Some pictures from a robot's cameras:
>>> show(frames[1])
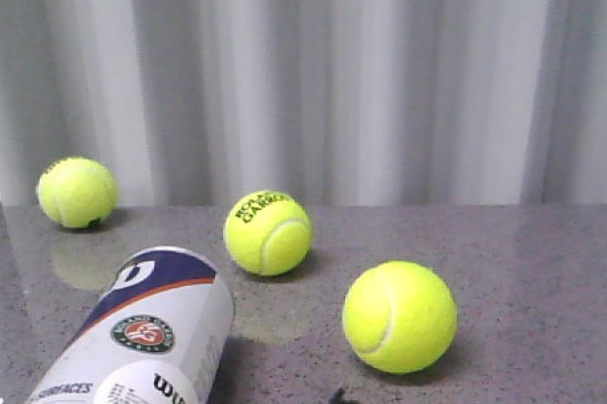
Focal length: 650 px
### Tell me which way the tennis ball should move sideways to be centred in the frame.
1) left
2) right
1

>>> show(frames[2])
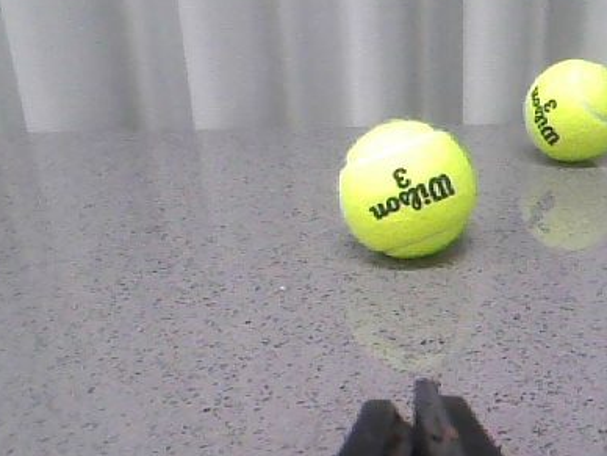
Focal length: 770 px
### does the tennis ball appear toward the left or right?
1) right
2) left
1

